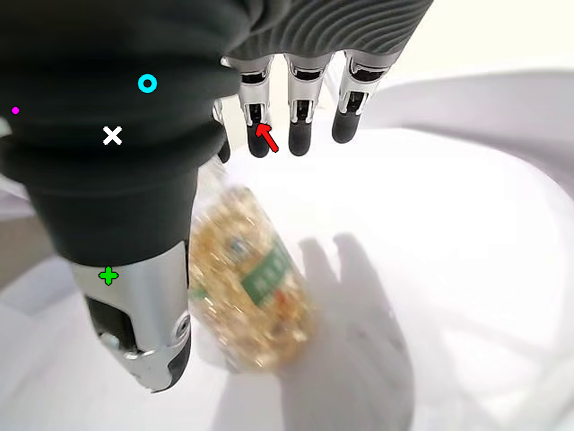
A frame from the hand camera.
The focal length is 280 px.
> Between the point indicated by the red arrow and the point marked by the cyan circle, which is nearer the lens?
the point marked by the cyan circle
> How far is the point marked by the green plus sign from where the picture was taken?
5.5 centimetres
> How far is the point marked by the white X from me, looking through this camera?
4.2 centimetres
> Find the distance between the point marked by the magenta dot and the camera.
3.9 centimetres
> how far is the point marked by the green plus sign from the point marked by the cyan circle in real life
3.8 centimetres
